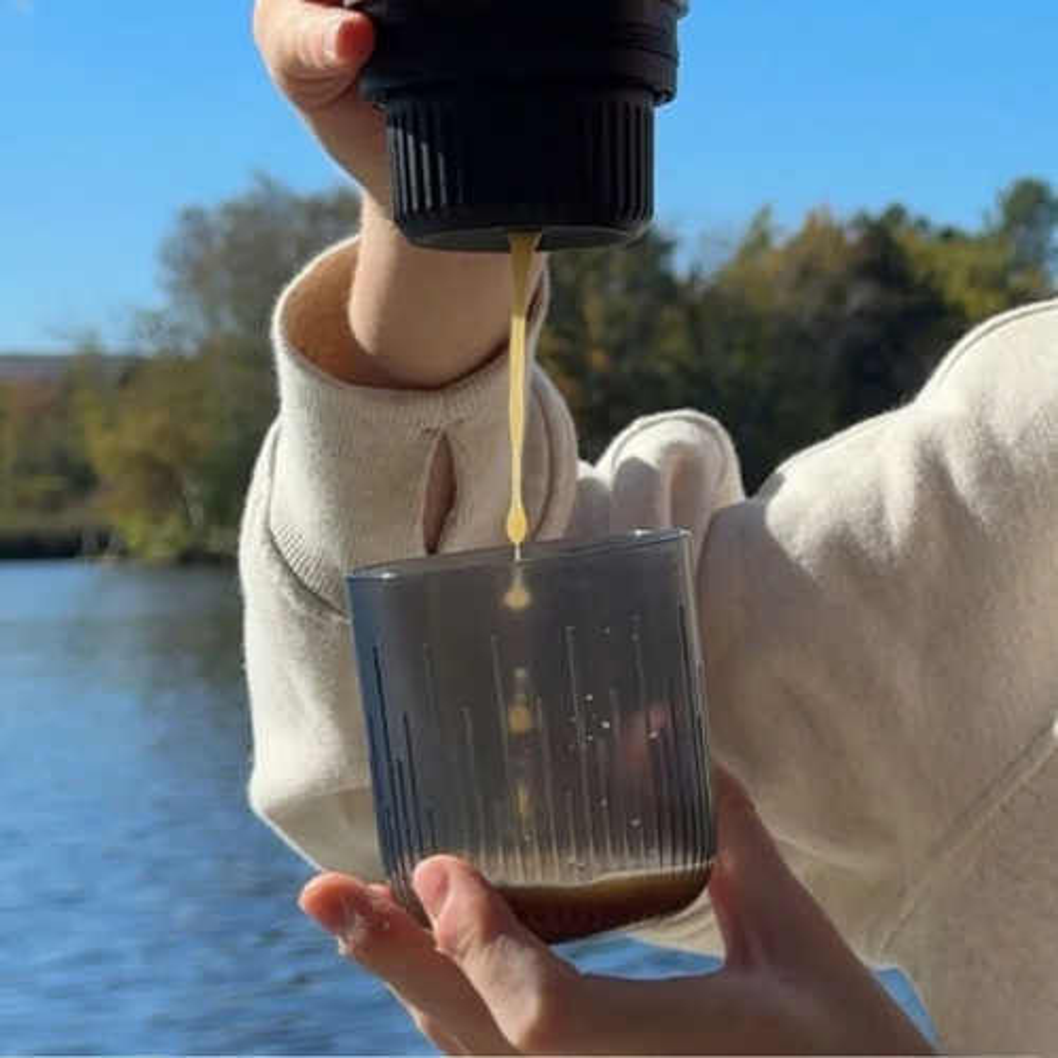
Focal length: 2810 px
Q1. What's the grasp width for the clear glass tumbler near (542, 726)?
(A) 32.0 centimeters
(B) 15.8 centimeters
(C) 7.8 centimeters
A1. C

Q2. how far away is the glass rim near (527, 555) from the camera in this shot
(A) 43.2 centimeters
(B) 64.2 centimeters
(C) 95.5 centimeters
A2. B

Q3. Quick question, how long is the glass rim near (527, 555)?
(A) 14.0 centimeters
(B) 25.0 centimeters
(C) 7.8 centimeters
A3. C

